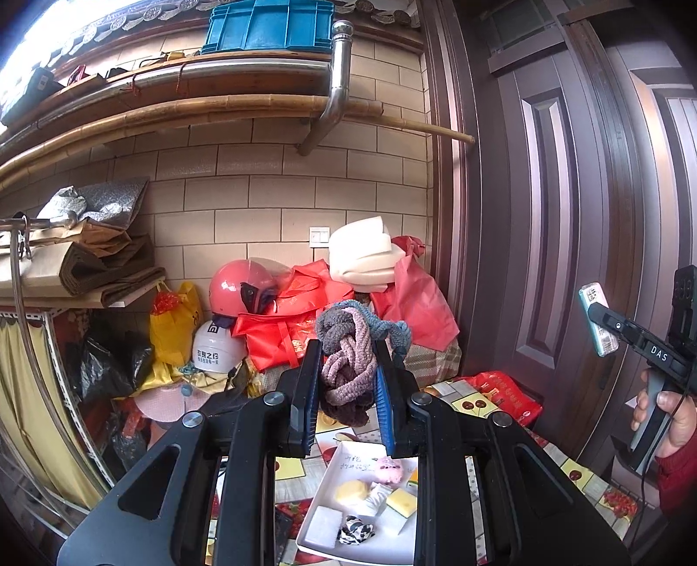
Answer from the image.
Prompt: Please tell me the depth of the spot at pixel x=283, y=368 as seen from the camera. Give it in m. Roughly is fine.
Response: It's roughly 0.82 meters from the lens.

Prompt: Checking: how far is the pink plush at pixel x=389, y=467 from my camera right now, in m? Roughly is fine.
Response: Depth: 0.48 meters.

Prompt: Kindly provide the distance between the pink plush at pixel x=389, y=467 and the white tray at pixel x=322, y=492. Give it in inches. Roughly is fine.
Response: Just about 6 inches.

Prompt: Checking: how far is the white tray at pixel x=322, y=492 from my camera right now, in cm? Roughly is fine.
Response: About 43 centimeters from the camera.

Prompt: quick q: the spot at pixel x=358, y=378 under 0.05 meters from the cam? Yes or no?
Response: No

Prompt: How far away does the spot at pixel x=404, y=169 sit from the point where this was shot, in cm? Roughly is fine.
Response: 116 centimeters or so.

